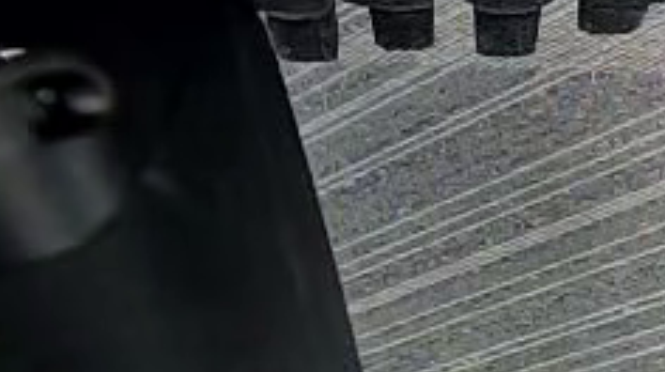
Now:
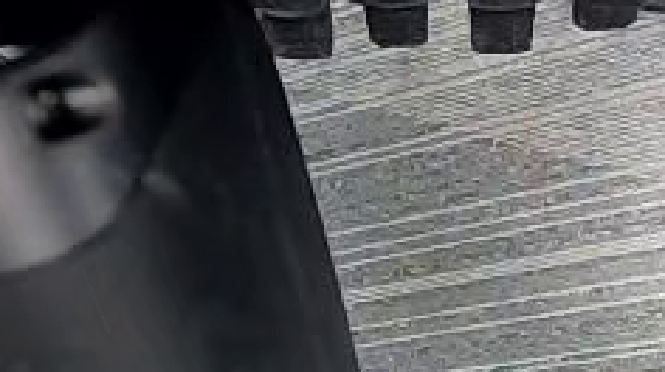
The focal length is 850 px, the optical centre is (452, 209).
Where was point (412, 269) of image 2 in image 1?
[533, 220]
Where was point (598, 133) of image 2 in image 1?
out of view
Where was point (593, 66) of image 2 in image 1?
out of view
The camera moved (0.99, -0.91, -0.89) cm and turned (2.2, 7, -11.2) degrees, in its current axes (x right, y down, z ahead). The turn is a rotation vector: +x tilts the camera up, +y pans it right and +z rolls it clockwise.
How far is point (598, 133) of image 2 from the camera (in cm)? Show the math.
In image 1: out of view, so can't triangulate
Depth by eye ≈ 65.5 cm
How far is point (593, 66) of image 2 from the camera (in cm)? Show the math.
In image 1: out of view, so can't triangulate
Depth by eye ≈ 63.9 cm
